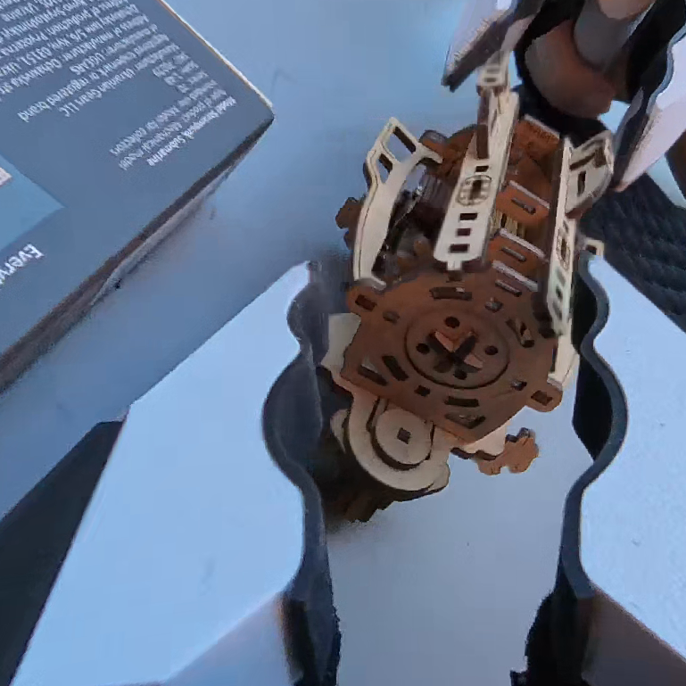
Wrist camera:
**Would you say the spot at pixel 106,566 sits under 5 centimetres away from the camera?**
no

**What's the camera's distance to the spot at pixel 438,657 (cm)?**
18.6

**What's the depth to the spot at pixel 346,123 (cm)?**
27.1

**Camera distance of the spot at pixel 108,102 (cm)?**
15.7

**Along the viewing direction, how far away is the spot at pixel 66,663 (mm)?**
70

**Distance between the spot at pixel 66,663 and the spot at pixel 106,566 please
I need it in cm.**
1.1

